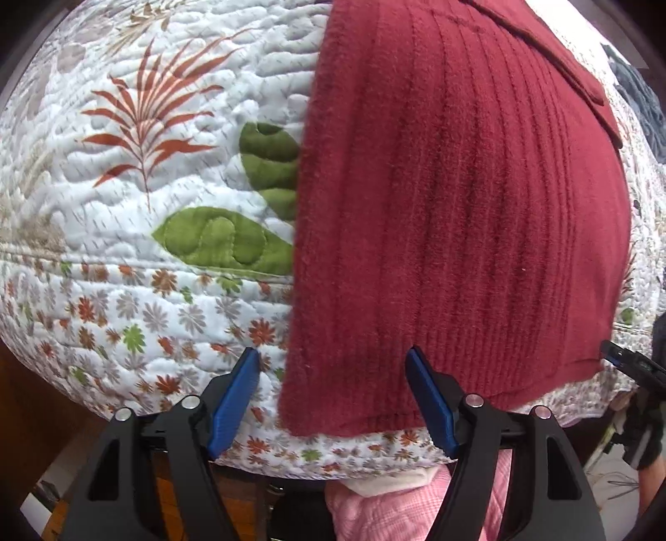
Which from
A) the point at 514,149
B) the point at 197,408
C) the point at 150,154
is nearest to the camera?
the point at 197,408

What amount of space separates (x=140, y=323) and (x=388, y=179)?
130 millimetres

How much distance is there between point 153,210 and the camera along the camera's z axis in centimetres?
8.8

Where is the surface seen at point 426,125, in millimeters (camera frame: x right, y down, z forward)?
(46, -76, 100)

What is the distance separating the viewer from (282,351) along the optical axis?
0.346 ft

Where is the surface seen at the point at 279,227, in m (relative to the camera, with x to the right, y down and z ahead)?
(-0.022, -0.023, 0.102)

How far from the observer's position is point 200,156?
92mm

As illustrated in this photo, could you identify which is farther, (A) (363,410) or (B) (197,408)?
(A) (363,410)

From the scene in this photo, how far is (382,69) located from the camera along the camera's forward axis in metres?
0.091

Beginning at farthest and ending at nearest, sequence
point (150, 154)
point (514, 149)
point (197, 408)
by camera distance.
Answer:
point (514, 149) → point (150, 154) → point (197, 408)

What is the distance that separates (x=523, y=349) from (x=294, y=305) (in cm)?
15.2

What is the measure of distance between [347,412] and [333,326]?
46 mm

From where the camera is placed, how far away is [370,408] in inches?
4.58

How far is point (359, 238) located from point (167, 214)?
0.085 m

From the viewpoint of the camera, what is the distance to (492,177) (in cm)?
11.0

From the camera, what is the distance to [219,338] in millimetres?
100

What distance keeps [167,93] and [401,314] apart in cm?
16.4

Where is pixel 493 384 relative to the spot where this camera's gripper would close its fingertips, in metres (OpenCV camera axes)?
(0.104, 0.031, 0.000)

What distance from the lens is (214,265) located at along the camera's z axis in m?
0.097

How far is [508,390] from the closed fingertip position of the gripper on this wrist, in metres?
0.129

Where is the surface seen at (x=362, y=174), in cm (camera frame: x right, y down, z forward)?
(1.3, -4.6, 10.2)

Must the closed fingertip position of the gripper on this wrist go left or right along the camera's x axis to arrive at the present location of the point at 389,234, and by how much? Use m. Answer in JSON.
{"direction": "right", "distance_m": 0.025}

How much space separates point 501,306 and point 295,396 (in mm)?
122

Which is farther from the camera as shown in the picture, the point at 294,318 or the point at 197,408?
the point at 294,318

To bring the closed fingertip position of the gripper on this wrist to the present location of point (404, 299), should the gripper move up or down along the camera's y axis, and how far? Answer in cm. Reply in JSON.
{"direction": "up", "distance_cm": 2.7}

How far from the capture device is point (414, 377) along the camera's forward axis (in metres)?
0.097

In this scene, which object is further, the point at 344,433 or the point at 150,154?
the point at 344,433
